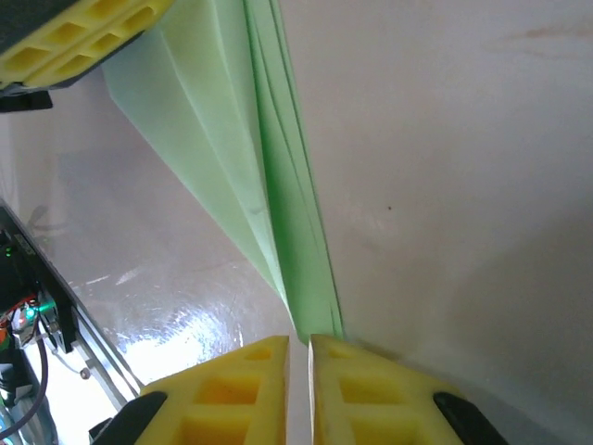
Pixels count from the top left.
**Need the closer of pixel <146, 127> and the small green light at <29, 311> to the camera.**
pixel <146, 127>

**Need the closer of pixel <208, 116> and pixel <236, 382> to the camera.**
pixel <236, 382>

**Need the closer of pixel <217, 90> and pixel <582, 197> to the camera.**
pixel <582, 197>

**Please tell me the depth of pixel <299, 301> as seen from the camera. Answer in centimeters.**
10.2 cm

**How far does pixel <326, 241> lie from the point of view of this shot (centimeters)?**
9.2 cm

**How far is pixel <299, 301> to the small green light at <29, 311> (centimeters)?**
37.7 cm

